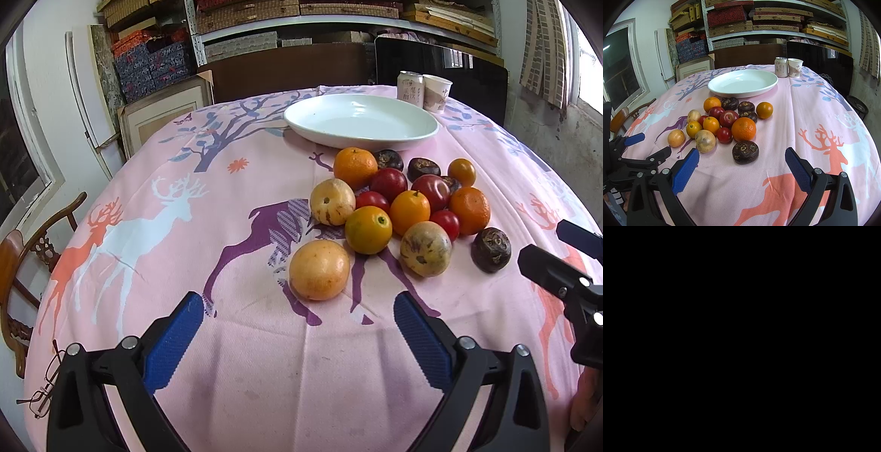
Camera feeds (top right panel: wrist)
Between the drink can near x=781, y=67 and the empty white plate near x=742, y=83, what's the distance (mm)? Tell me briefly.
Roughly 190 mm.

How far would I have to move to get from pixel x=782, y=73 to the paper cup near x=795, y=67 in a straight line (mm)? Tell me briefly.
Roughly 70 mm in a straight line.

Tell me the distance from the viewpoint to the drink can near x=781, y=67. In mm, please. Answer in a sentence.
The camera is 415 mm from the drink can near x=781, y=67.

